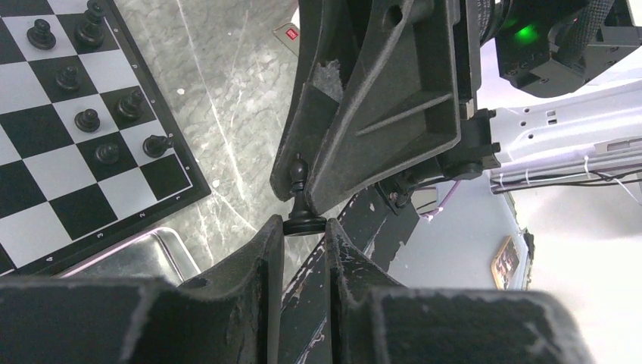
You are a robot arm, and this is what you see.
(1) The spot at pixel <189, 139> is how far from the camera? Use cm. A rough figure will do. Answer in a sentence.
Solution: From the lens, the spot at pixel <189, 139> is about 31 cm away.
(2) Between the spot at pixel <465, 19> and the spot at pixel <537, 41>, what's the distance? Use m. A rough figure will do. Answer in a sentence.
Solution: The distance separating the spot at pixel <465, 19> and the spot at pixel <537, 41> is roughly 0.10 m.
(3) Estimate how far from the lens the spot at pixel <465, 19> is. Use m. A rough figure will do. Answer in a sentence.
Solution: The spot at pixel <465, 19> sits 0.14 m from the camera.
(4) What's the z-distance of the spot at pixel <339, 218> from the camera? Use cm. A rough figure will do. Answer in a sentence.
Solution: The range from the camera to the spot at pixel <339, 218> is 43 cm.
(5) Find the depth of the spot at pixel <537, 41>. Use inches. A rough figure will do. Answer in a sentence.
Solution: The spot at pixel <537, 41> lies at roughly 8 in from the camera.
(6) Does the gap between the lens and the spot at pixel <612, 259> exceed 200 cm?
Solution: No
